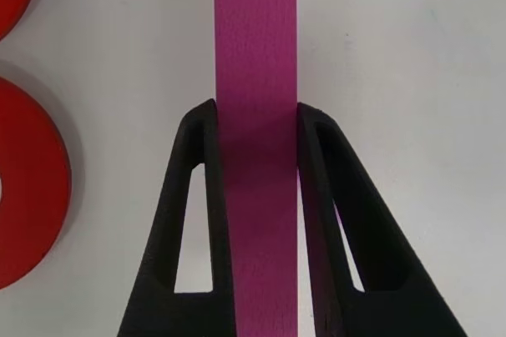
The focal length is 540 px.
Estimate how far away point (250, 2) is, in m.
0.123
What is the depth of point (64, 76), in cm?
16.9
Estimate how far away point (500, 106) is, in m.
0.188
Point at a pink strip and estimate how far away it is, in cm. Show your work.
Pixel: (256, 15)
Edge pixels: (218, 118), (296, 116)
Span in pixels = sqrt((296 - 218)^2 + (118 - 116)^2) = 78 px
Real span ≈ 1.8 cm
Depth = focal length * real span / span in pixels = 540 * 1.8 / 78 = 12.5 cm
